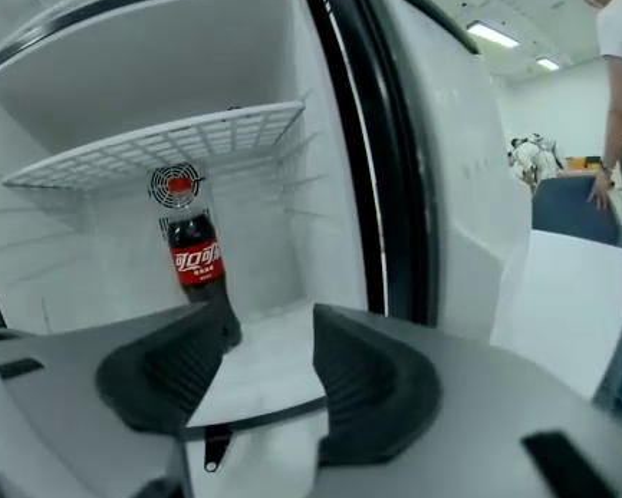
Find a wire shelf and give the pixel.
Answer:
[168, 147]

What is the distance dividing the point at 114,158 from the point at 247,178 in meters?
0.20

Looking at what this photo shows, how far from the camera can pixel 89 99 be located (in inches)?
5.70

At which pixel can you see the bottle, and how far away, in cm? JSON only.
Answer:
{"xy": [194, 251], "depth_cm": 23.4}

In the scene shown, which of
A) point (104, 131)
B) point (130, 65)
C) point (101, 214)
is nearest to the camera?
point (130, 65)

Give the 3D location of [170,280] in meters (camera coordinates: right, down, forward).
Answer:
(-0.240, 0.064, 0.336)

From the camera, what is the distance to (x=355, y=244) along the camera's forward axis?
0.20 m

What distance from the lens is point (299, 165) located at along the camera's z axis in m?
0.25

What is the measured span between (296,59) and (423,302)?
9.81 inches

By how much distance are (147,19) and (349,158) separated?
237mm

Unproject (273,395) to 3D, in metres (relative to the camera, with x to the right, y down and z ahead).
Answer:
(-0.036, 0.168, 0.232)

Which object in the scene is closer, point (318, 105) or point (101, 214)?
point (318, 105)

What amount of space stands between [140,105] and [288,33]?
22.9 centimetres

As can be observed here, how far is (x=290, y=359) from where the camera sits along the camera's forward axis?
11.06 inches

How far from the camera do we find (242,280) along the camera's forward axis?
37.3 centimetres

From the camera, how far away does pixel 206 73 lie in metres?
0.20

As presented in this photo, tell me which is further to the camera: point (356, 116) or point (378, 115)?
point (356, 116)

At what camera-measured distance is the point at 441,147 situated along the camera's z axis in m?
0.14

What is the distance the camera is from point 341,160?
0.17 meters
